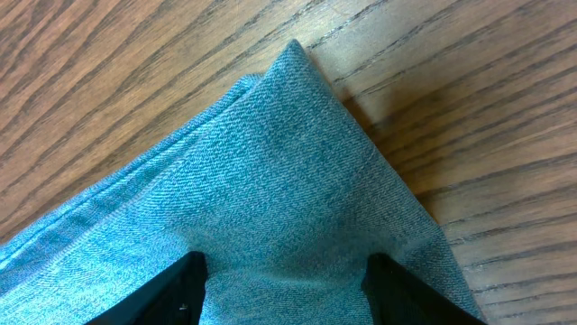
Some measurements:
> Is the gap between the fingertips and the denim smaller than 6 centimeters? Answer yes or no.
yes
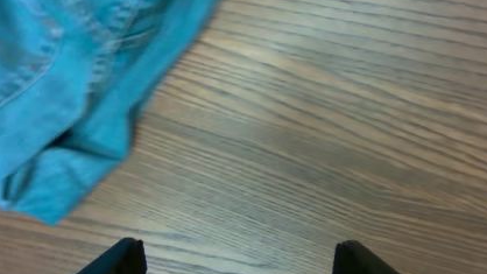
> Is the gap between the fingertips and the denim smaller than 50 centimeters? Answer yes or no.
yes
